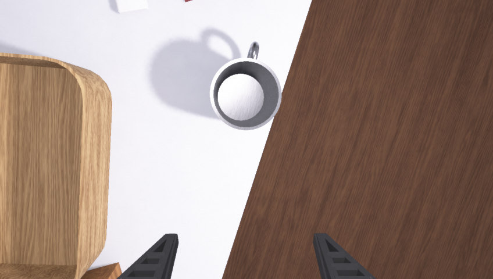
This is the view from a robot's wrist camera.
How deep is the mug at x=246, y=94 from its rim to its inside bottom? 8.0 cm
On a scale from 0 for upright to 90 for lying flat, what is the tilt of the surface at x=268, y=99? 6°
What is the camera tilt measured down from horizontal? 83°
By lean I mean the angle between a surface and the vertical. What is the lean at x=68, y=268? 0°
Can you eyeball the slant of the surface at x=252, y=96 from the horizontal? 0°
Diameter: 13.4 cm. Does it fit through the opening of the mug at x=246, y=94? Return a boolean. false
